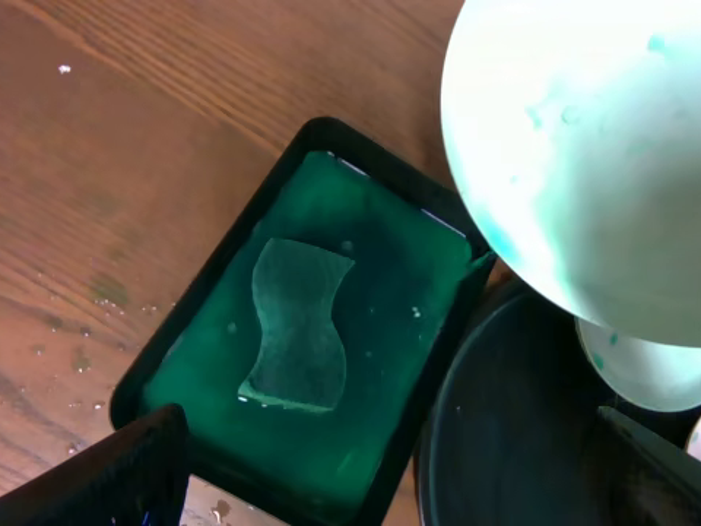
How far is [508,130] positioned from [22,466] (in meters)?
0.345

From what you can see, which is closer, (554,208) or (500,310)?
(554,208)

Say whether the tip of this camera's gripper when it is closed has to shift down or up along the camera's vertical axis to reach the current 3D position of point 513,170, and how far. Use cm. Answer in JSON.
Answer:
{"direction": "up", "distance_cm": 7.7}

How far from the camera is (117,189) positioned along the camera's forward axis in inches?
14.52

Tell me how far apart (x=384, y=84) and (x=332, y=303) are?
227mm

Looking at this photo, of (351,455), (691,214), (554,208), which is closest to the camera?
(691,214)

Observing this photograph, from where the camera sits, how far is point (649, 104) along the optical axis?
0.168 meters

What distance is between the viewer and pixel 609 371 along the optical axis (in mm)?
402

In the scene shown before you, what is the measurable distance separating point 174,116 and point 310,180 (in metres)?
0.120

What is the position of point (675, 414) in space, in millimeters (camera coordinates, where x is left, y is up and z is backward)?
(-301, -140, -414)

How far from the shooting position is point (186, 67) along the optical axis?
0.411 metres

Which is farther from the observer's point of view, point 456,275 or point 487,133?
point 456,275

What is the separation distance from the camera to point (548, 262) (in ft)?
0.716

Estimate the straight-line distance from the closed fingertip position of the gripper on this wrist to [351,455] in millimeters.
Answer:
274

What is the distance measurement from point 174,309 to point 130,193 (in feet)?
0.333

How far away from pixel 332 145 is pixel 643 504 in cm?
36.3

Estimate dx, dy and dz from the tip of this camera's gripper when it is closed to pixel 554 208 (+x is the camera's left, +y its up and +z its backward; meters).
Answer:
(-0.087, 0.059, -0.116)

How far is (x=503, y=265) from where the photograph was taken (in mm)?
423

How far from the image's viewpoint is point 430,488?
35.0 cm

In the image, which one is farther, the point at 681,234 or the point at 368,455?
the point at 368,455

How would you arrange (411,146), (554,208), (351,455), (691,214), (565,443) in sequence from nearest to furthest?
(691,214)
(554,208)
(351,455)
(565,443)
(411,146)

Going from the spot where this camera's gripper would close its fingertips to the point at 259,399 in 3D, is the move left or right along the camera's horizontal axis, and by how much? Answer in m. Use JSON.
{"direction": "left", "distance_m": 0.069}

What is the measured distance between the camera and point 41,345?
0.329 metres

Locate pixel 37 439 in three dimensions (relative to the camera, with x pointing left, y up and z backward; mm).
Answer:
(198, -111, -313)

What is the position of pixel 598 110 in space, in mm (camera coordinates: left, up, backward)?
(-98, 61, -181)

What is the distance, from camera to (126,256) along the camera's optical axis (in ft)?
1.170

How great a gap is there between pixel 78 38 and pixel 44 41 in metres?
0.023
